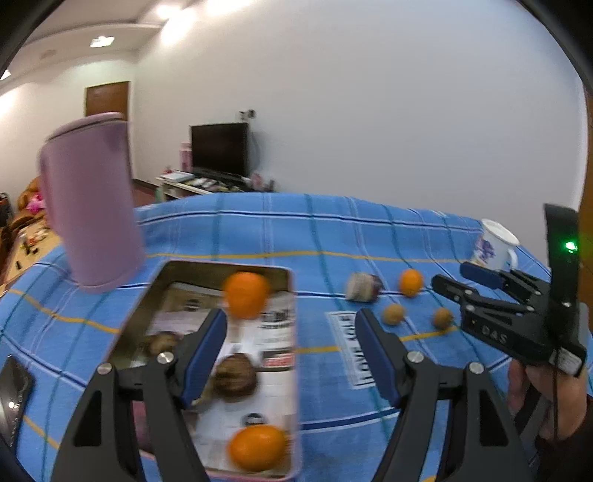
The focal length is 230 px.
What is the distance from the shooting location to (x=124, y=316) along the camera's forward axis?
203mm

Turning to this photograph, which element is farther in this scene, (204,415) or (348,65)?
(348,65)

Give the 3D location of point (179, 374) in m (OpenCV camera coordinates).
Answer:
(-0.041, 0.045, 0.069)

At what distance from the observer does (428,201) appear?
1139mm

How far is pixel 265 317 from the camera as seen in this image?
231 mm

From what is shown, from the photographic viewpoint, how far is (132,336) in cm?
16.0

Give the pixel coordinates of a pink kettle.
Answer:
(89, 207)

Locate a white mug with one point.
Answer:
[494,246]

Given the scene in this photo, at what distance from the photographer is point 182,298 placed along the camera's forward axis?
23.9cm

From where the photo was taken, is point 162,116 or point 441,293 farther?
point 162,116

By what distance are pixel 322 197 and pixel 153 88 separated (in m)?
3.426

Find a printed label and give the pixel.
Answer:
[352,345]

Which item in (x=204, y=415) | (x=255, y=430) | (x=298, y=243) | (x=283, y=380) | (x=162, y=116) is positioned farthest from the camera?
(x=162, y=116)

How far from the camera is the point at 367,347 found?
9.8cm

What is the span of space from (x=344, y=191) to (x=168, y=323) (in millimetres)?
1403

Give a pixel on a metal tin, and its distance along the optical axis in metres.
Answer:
[285, 334], 0.212 metres

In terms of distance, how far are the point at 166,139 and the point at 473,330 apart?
10.449 ft

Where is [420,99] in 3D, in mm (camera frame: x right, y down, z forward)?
(740, -876, 903)

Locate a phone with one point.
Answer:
[11, 392]

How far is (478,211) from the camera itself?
3.175ft

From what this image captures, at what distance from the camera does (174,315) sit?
8.63 inches

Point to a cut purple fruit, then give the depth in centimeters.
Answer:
(363,287), 25.3 centimeters

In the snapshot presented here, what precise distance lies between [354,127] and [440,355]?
1.374 m
